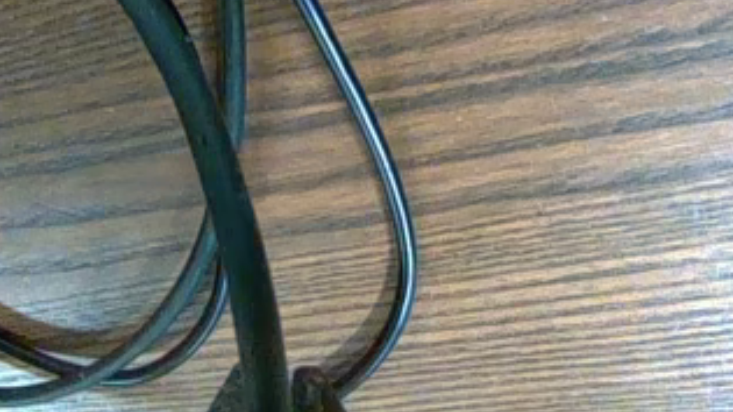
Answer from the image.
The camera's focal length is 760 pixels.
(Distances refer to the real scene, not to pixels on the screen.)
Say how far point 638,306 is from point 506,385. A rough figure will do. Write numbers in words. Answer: twenty-eight millimetres
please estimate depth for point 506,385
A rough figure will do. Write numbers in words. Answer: one hundred forty-seven millimetres
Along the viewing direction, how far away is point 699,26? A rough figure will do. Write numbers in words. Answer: one hundred twenty-three millimetres
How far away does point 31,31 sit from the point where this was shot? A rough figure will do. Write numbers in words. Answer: one hundred forty millimetres
